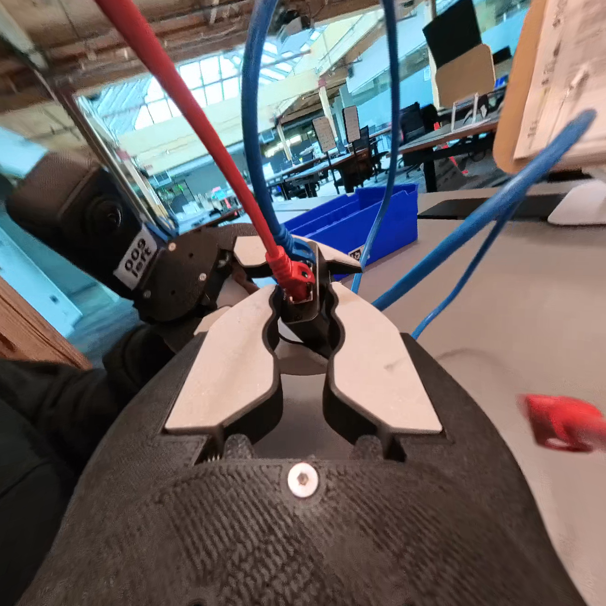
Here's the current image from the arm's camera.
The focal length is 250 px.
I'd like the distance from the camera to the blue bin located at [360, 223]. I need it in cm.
~43.4 centimeters.
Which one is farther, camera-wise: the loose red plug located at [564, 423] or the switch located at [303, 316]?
The loose red plug.
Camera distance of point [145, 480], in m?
~0.053 meters.
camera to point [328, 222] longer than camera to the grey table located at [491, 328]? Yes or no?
Yes.
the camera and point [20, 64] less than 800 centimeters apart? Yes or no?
Yes.
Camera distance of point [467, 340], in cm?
~25.7 centimeters.
